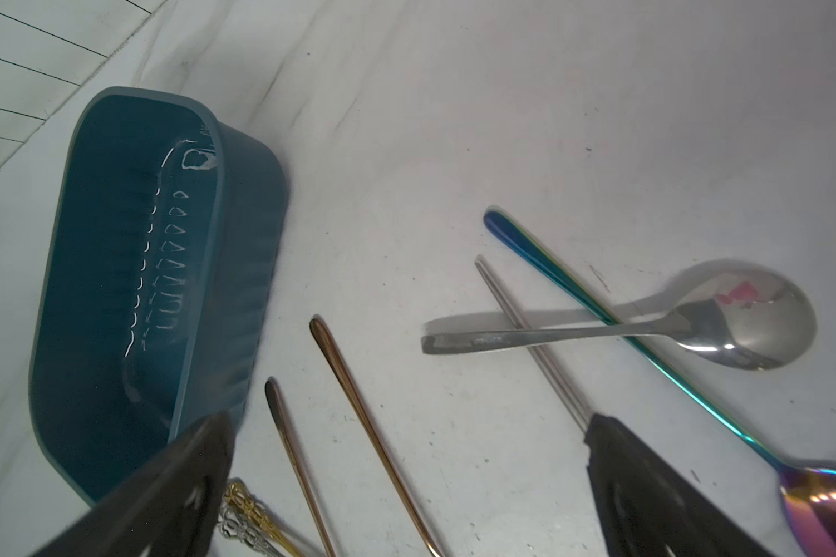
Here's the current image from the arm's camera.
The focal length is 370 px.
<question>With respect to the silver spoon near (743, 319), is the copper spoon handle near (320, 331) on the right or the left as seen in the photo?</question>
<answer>left</answer>
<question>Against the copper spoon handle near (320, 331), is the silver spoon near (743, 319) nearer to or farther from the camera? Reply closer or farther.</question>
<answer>closer</answer>
